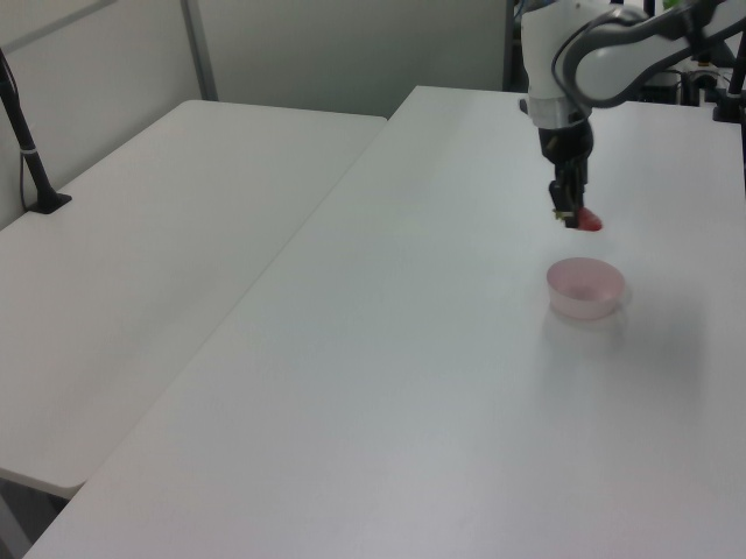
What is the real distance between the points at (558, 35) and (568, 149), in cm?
17.3
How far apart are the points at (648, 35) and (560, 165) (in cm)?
26.3
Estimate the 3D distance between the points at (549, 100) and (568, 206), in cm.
17.1
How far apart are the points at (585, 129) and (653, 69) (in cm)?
19.3
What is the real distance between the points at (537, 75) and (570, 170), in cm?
16.3
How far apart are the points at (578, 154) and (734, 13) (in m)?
0.30
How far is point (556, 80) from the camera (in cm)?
101.4
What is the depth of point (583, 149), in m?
1.08
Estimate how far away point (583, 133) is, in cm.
106.6
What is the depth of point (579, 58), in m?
0.90
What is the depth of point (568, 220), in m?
1.15
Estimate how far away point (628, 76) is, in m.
0.89
